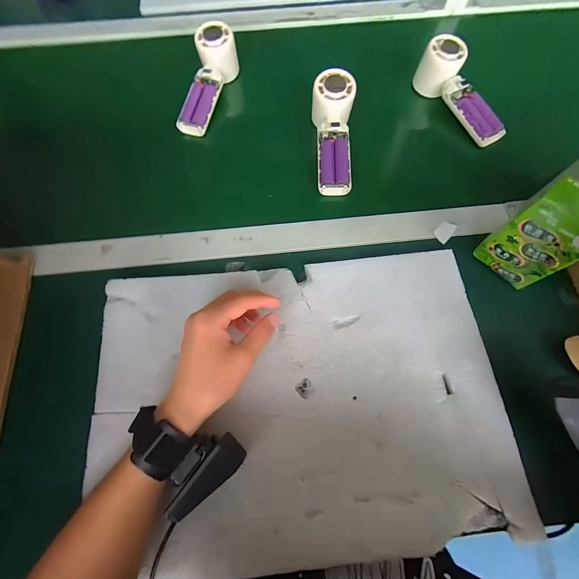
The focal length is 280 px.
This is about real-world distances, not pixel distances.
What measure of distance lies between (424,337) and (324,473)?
0.554ft

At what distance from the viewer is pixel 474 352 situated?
11.66 inches

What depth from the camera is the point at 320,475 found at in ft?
0.867

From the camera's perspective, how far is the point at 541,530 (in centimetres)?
24.8

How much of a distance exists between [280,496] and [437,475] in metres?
0.147

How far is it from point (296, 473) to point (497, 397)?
212 mm

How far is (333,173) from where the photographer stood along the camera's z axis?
1.215ft

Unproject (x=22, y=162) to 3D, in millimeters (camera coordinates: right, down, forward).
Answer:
(-959, -455, 1012)

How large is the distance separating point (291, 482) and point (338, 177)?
1.145 feet

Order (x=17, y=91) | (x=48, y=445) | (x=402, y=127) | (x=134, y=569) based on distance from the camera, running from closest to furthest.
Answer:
(x=134, y=569)
(x=48, y=445)
(x=402, y=127)
(x=17, y=91)

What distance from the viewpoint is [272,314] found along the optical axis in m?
0.272

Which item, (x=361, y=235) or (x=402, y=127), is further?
(x=402, y=127)

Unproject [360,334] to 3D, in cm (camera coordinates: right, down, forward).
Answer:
(7.7, 4.9, 30.6)

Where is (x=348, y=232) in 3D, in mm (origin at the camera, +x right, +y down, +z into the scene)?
(77, -74, 364)

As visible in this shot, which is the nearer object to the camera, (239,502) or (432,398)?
(239,502)

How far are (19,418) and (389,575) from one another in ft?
1.345

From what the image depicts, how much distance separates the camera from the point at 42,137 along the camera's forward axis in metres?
1.041

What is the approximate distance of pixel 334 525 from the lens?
249 mm

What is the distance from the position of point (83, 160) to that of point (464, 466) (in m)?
1.502

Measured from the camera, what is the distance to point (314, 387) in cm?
29.2

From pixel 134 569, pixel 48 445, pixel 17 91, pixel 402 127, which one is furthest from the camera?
pixel 17 91

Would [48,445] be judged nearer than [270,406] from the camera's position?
No

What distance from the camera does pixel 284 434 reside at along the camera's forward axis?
0.903ft
